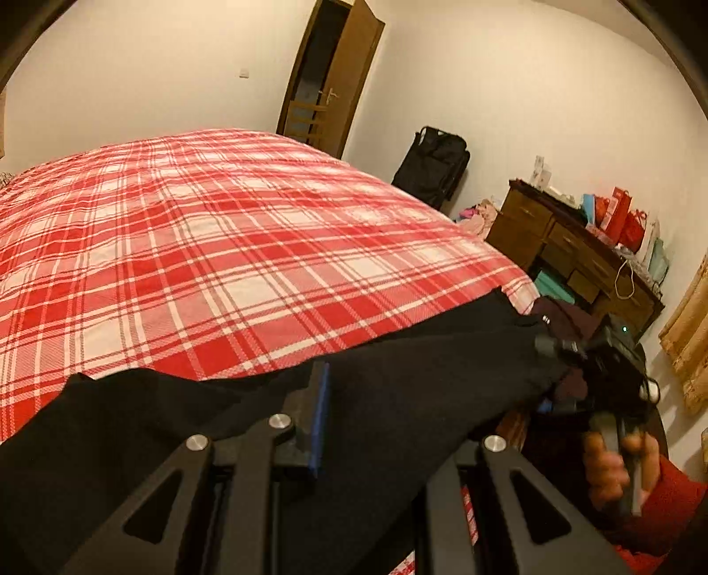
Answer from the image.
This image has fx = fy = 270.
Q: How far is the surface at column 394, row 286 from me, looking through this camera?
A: 36 cm
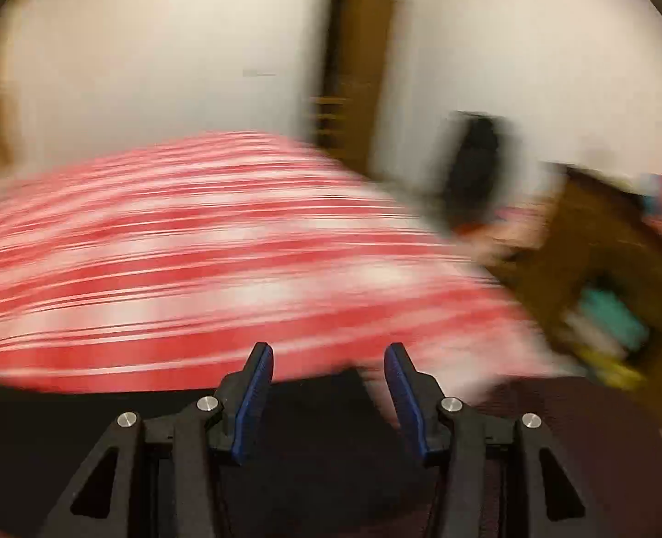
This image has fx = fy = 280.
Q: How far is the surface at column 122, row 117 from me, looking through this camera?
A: 143 cm
